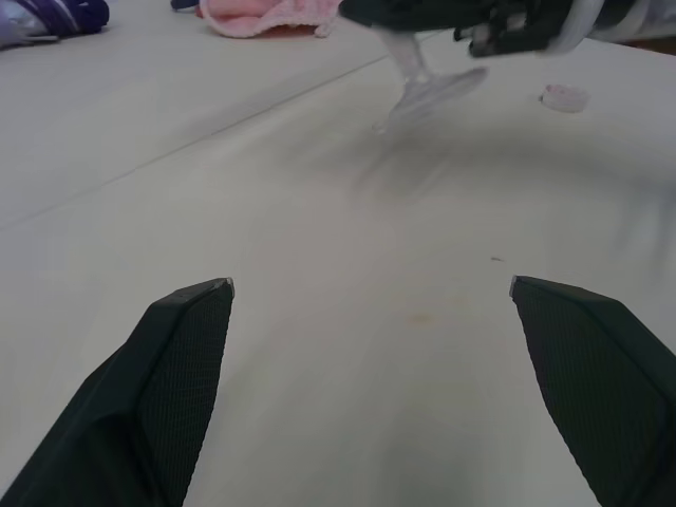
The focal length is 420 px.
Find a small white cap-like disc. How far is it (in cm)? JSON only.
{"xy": [563, 97], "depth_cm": 39.4}
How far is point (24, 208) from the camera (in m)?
0.236
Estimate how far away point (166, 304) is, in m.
0.078
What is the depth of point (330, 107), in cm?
35.8
